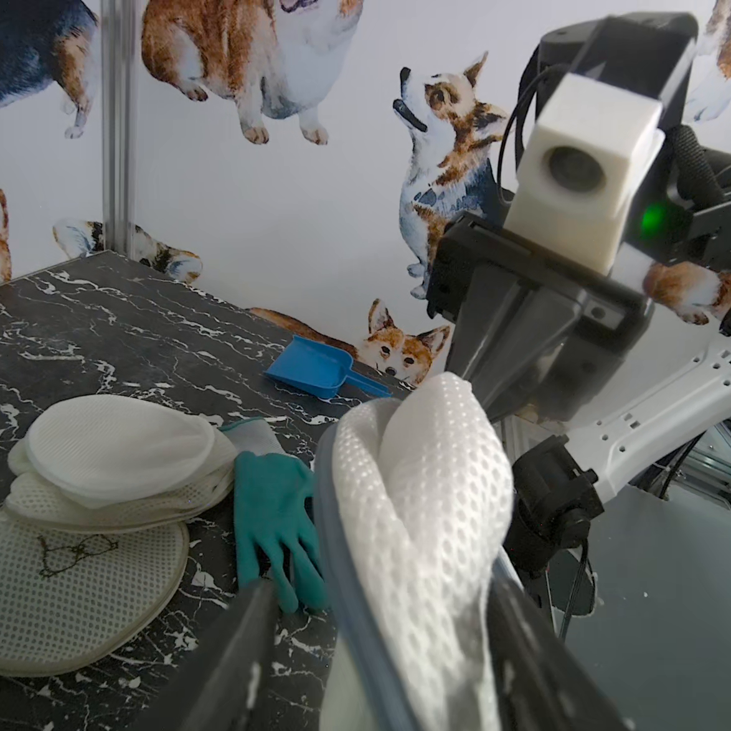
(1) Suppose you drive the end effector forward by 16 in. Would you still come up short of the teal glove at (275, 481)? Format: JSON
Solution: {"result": false}
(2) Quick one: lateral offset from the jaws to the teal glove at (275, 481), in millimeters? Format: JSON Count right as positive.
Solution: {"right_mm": -121}
